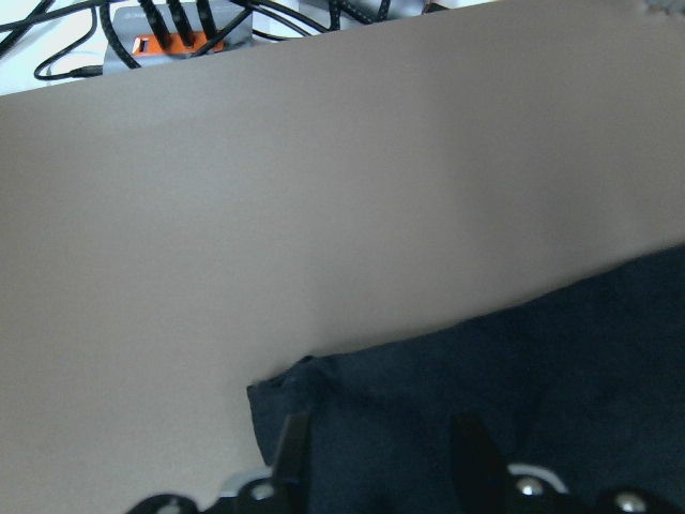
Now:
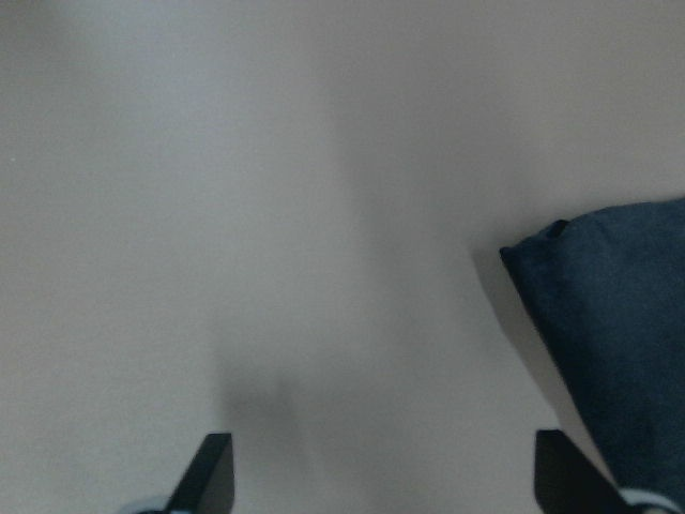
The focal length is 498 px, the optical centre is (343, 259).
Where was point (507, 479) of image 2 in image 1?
out of view
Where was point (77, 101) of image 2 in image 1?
out of view
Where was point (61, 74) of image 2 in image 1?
out of view
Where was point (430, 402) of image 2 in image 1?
out of view
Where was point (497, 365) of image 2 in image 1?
out of view
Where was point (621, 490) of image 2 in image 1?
out of view
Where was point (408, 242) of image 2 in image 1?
hidden
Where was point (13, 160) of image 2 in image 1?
out of view
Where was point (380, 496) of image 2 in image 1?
out of view
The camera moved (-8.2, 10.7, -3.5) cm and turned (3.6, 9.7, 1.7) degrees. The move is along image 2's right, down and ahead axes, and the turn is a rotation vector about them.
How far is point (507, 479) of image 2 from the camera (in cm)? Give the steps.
Same point in image 1: out of view, so can't triangulate
Depth by eye ≈ 20.6 cm
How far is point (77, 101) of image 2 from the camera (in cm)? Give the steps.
Same point in image 1: out of view, so can't triangulate
Depth by eye ≈ 25.3 cm
